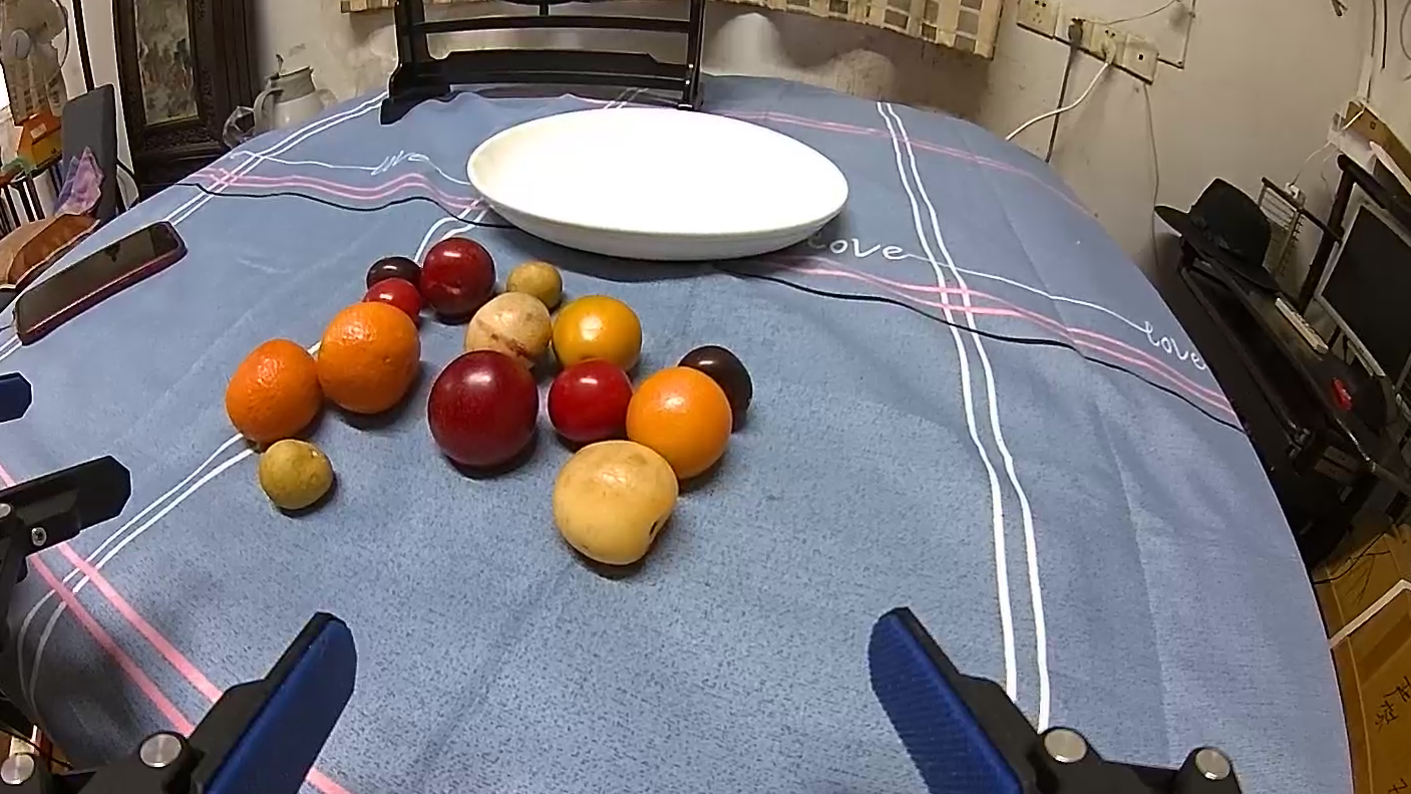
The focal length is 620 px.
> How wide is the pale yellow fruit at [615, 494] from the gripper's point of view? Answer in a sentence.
The real-world width of the pale yellow fruit at [615, 494] is close to 3.5cm.
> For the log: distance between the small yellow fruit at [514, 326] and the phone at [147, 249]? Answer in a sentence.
The straight-line distance between the small yellow fruit at [514, 326] and the phone at [147, 249] is 37.1cm.
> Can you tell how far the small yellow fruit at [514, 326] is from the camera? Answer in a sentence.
The small yellow fruit at [514, 326] is at a depth of 24.1cm.
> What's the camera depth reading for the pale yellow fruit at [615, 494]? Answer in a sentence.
From the lens, the pale yellow fruit at [615, 494] is about 18.1cm away.
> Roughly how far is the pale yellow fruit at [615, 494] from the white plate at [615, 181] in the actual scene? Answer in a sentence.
The pale yellow fruit at [615, 494] and the white plate at [615, 181] sit about 31.4cm from each other.
